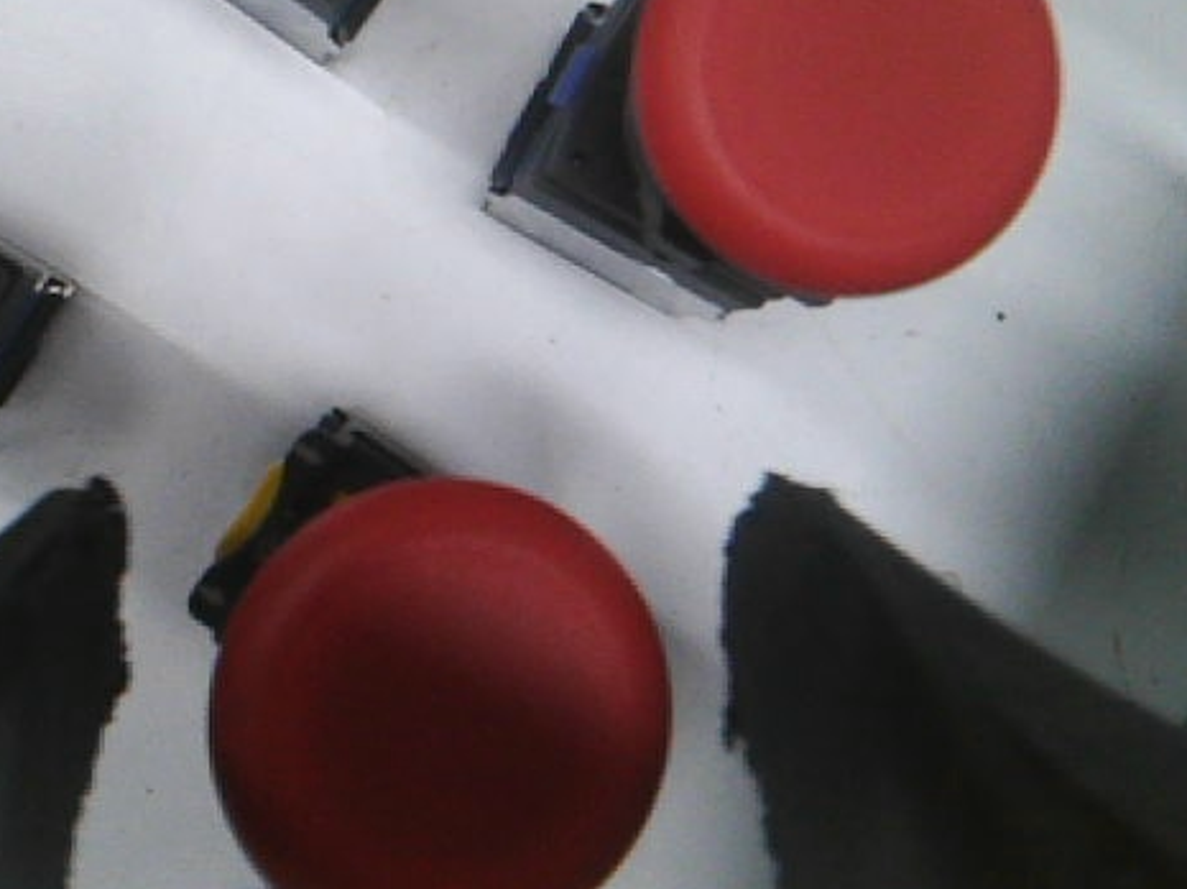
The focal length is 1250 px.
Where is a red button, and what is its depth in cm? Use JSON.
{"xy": [848, 77], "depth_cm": 11.2}
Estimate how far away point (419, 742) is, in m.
0.103
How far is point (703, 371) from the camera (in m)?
0.187
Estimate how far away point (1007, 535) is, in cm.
19.1
